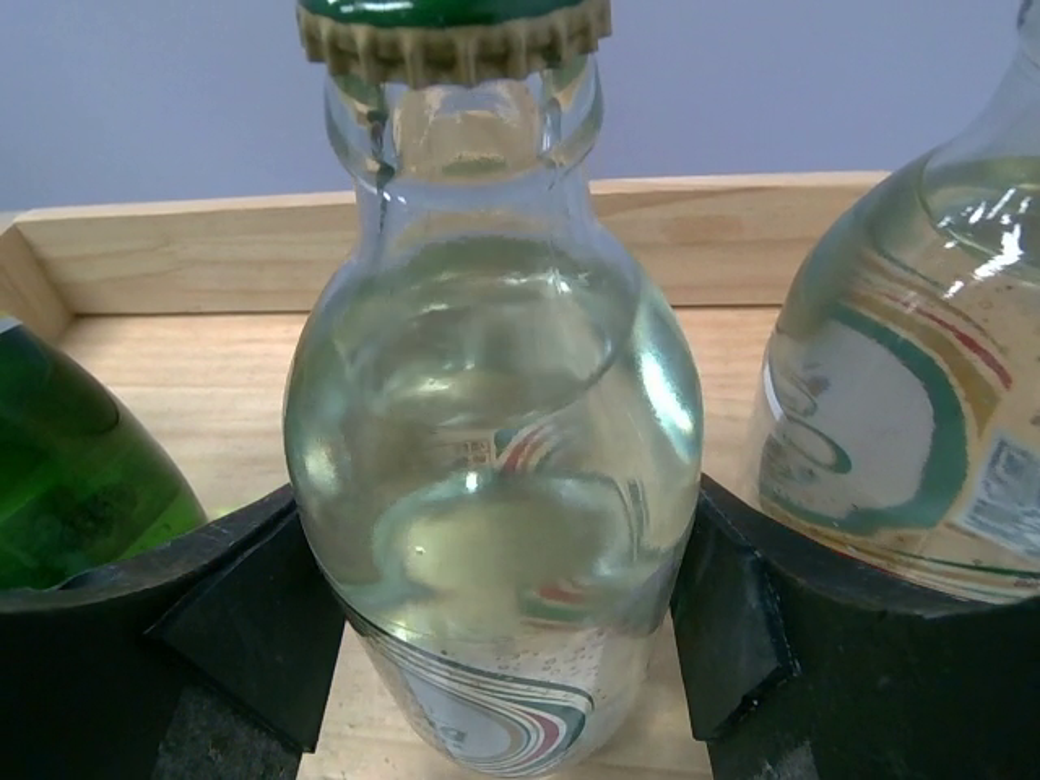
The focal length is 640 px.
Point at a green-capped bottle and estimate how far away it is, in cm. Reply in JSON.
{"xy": [493, 398], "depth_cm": 7.4}
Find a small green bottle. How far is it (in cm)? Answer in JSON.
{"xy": [91, 491], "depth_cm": 15.0}
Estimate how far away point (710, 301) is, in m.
0.264
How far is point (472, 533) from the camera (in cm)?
7.9
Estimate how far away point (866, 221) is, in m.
0.105
